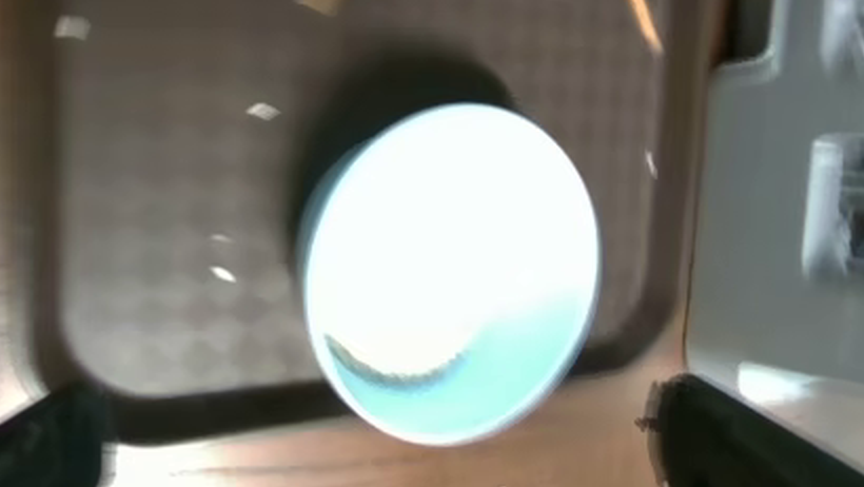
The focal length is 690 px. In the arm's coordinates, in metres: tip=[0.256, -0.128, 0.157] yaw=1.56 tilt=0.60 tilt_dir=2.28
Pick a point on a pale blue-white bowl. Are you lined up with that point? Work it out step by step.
Pale blue-white bowl: pixel (462, 182)
Going straight down, the gripper lands at: (159, 236)
Gap right in the image ≈ 0.115 m
Gap up in the image ≈ 0.017 m
Image right, in the arm's axes = (cos(yaw), sin(yaw)) = (cos(1.56), sin(1.56)) = (0.011, 1.000)
Image up, in the arm's axes = (-sin(yaw), cos(yaw)) = (-1.000, 0.011)
Move = gap right * image right + gap up * image up = 0.115 * (0.011, 1.000) + 0.017 * (-1.000, 0.011) = (-0.016, 0.115) m
Goal = tip + move = (0.256, -0.128) + (-0.016, 0.115) = (0.240, -0.013) m
Distance to move = sqrt((-0.016)^2 + 0.115^2) = 0.116 m
Lined up (within 0.02 m)? 0.116 >= 0.02, so no
